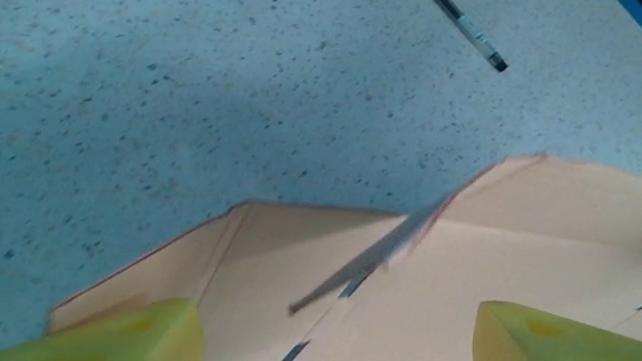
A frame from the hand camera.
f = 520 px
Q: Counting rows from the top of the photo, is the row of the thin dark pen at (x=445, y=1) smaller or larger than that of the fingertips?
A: smaller
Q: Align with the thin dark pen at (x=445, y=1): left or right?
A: right
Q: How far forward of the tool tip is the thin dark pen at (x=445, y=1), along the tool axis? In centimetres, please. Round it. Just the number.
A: 34
